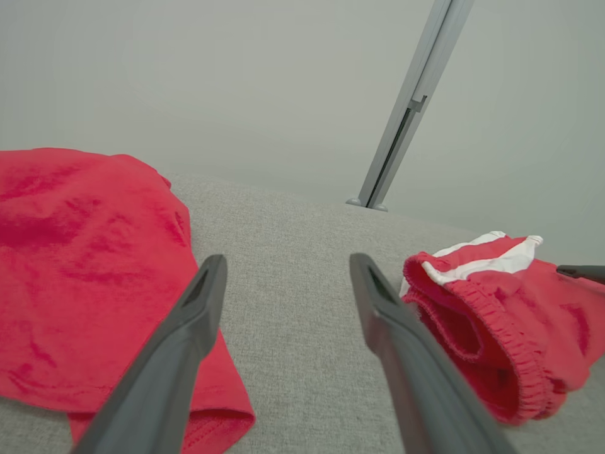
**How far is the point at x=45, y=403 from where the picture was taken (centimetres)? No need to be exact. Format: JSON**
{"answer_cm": 13}

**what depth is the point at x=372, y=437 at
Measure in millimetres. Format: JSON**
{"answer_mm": 166}

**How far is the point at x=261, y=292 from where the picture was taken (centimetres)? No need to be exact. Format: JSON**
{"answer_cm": 23}

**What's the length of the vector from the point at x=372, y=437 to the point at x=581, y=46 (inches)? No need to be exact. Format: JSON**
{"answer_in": 33}

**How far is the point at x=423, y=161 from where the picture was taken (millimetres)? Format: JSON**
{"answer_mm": 735}

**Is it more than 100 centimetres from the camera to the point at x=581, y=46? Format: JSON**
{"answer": false}

